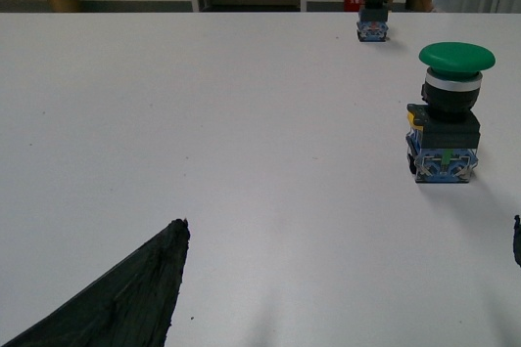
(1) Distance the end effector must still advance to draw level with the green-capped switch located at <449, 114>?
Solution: Looks like 12.3 centimetres.
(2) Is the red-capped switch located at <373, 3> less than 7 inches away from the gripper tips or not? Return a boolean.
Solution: False
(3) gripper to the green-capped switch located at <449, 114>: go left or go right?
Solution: For the green-capped switch located at <449, 114>, it's right.
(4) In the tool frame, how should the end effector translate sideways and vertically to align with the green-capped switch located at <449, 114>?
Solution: Shift 6.9 centimetres right and 2.6 centimetres down.
